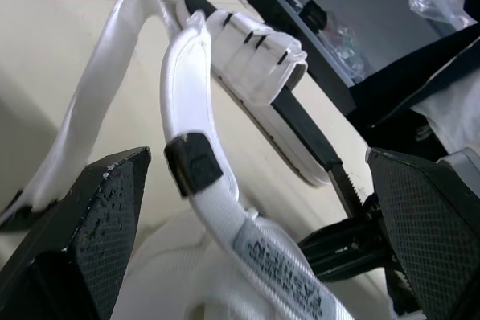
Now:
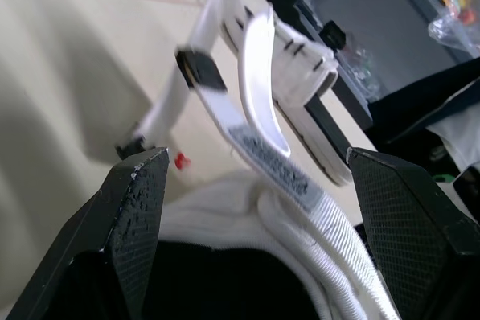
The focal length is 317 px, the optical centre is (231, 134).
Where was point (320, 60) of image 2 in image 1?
[284, 53]
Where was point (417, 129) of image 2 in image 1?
[402, 110]
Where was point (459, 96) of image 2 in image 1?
[442, 72]
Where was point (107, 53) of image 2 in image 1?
[4, 74]
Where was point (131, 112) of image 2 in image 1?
[33, 148]
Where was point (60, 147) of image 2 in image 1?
out of view
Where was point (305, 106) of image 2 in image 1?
[273, 104]
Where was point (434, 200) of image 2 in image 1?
on the gripper
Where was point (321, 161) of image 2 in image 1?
[294, 162]
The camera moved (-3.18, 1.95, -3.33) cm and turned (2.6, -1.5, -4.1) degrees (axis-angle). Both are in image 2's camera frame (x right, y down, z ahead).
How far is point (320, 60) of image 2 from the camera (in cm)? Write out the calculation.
In image 1: (284, 53)
Lens distortion: small
Corrected for the turn = (284, 53) rotated by (-2.6, 1.5, 4.1) degrees = (297, 72)
Disparity in x = 297 − 320 = -23 px
Pixels from centre = 297 − 231 = 66 px
Depth = (focal length × move right − pixels from centre × move ahead) / disparity = (317 × (-3.18) − 66 × (-3.33)) / (-23) = (-1008.06 − (-219.78)) / (-23) = -788.28 / (-23) = 34.3 cm
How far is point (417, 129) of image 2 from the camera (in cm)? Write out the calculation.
In image 1: (402, 110)
Lens distortion: small
Corrected for the turn = (402, 110) rotated by (-2.6, 1.5, 4.1) degrees = (413, 137)
Disparity in y = 137 − 129 = 8 px, too small to triangulate
Estimated depth ≈ 84.9 cm
